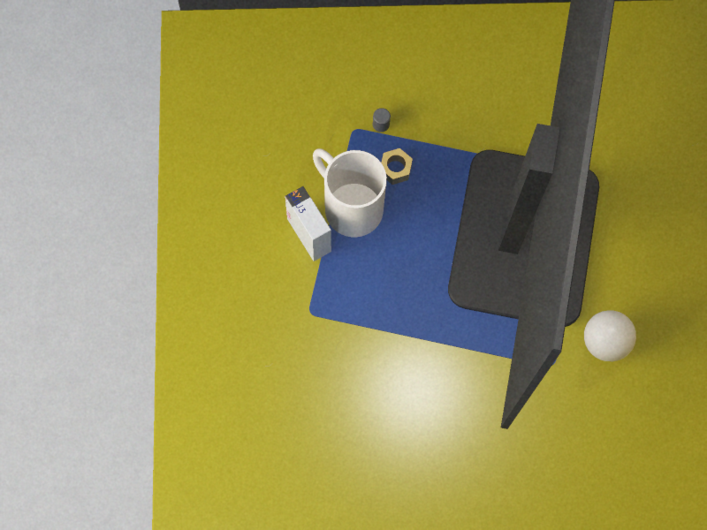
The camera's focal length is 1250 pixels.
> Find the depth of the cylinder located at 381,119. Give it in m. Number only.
1.64
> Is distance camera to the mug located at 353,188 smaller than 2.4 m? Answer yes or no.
yes
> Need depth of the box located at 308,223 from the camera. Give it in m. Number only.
1.53
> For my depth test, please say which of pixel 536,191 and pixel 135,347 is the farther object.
pixel 135,347
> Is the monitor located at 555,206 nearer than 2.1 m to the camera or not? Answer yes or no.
yes
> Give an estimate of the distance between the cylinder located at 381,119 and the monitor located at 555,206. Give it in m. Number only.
0.43
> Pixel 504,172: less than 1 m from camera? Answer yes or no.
no
